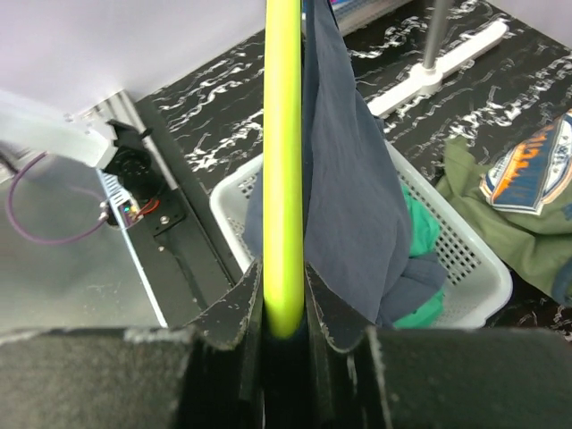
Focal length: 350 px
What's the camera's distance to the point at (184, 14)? Roughly 765 millimeters.
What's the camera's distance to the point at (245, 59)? Roughly 788 millimeters.
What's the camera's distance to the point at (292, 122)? Roughly 108 millimeters.
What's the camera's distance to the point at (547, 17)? Roughly 642 millimeters.
